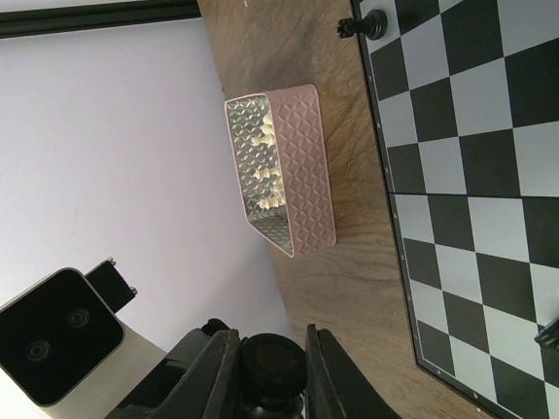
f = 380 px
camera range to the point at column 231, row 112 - 0.502 m
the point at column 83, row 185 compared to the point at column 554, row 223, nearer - the point at column 554, row 223
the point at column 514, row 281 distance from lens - 0.195 m
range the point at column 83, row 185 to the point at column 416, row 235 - 0.592 m
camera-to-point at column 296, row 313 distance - 0.605 m
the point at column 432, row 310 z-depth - 0.263 m
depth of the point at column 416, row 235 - 0.258 m
